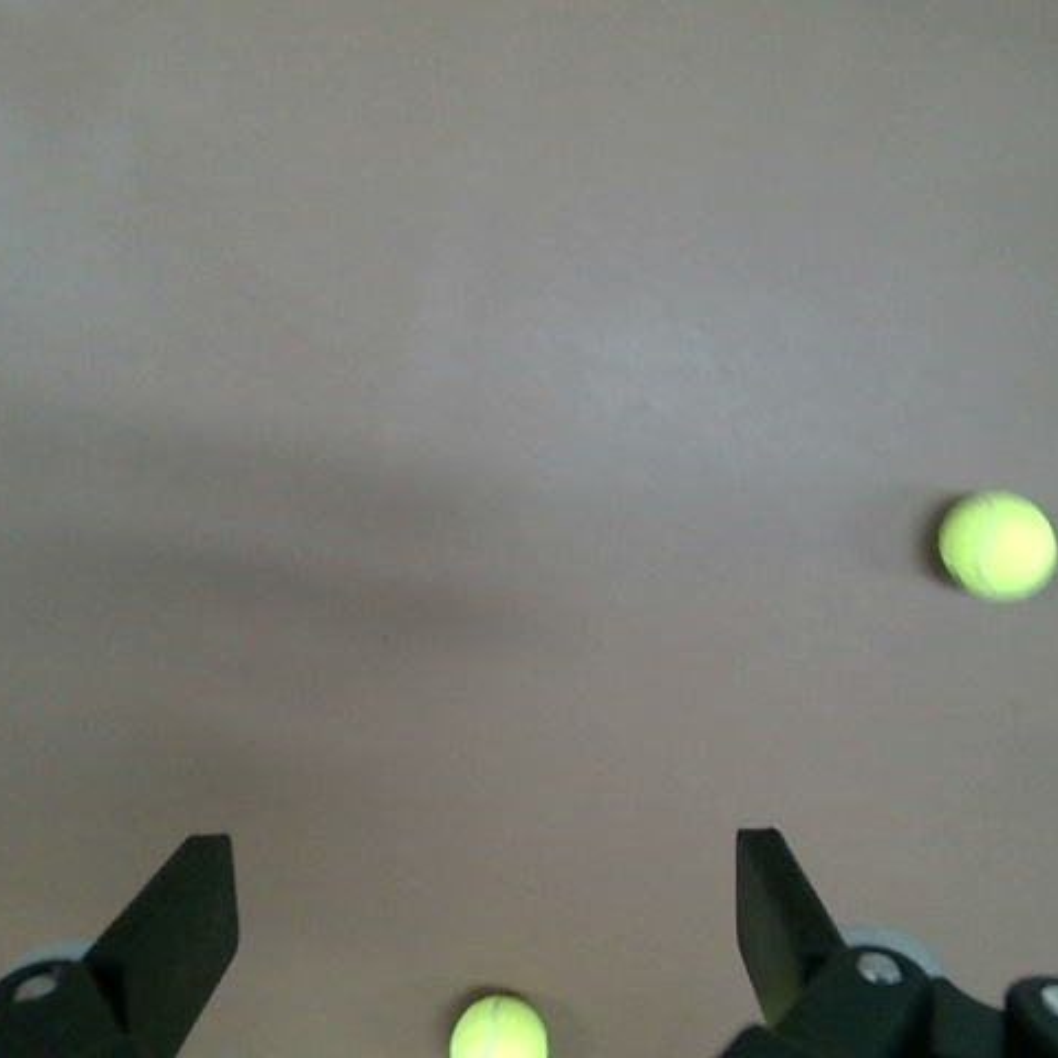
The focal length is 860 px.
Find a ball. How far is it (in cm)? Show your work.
Position in the image: (995, 534)
Endpoints: (998, 492), (998, 600)
Span in the image = 600 − 492 = 108 px
Real span ≈ 6.9 cm
Depth = focal length × real span / span in the image = 860 × 6.9 / 108 = 54.9 cm
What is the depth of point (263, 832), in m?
0.61
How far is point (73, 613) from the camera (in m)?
0.59
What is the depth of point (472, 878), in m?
0.61
